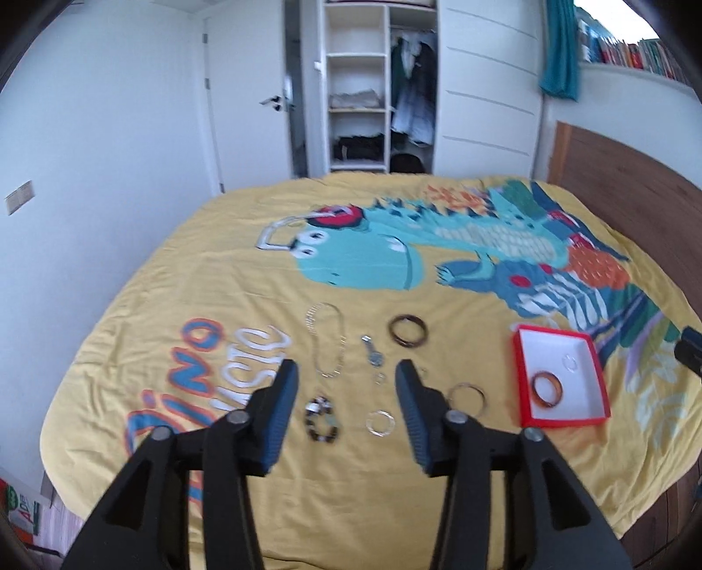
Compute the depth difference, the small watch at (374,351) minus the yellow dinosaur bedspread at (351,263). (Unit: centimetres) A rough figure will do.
-20cm

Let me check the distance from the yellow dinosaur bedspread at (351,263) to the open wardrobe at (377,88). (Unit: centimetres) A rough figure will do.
165cm

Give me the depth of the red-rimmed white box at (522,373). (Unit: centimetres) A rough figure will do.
39cm

